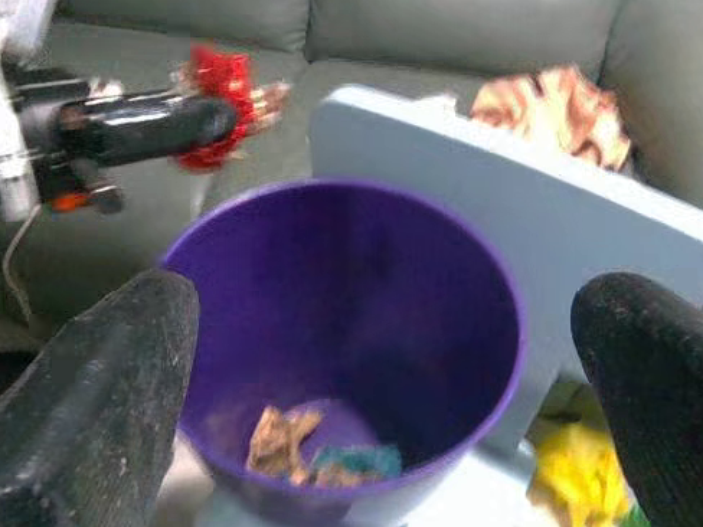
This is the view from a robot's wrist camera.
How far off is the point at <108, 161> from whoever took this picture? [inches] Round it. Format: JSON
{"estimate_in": 11}
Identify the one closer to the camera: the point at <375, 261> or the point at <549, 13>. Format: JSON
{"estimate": "point at <375, 261>"}
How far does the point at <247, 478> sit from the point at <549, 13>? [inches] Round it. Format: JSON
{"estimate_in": 35}
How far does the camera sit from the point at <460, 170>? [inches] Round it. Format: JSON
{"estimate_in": 20}
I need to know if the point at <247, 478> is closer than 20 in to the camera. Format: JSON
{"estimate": true}
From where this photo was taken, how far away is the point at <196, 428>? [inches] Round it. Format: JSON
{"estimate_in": 20}
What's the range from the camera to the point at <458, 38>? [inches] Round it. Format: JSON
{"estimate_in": 38}
